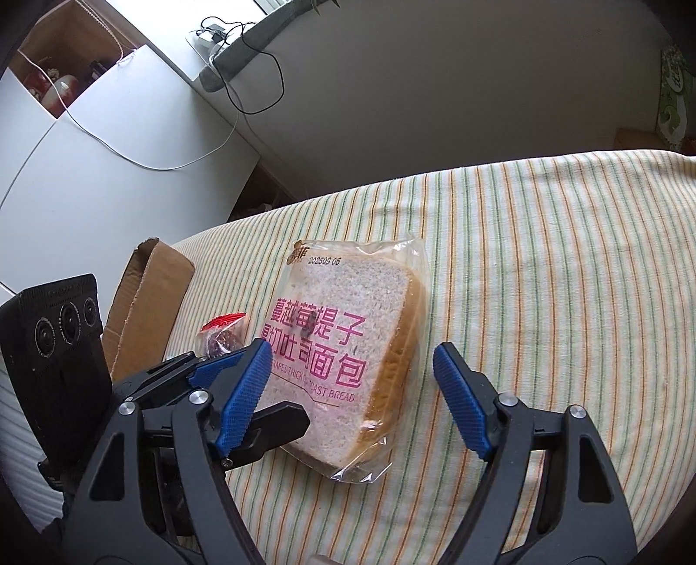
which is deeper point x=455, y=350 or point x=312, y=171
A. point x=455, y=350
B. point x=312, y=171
B. point x=312, y=171
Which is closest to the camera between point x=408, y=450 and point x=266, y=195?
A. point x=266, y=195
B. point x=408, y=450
B. point x=408, y=450
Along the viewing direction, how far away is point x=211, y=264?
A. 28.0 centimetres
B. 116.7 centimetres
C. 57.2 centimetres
A. 28.0 centimetres
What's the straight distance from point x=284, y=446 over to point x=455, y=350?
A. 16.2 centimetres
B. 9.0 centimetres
B. 9.0 centimetres
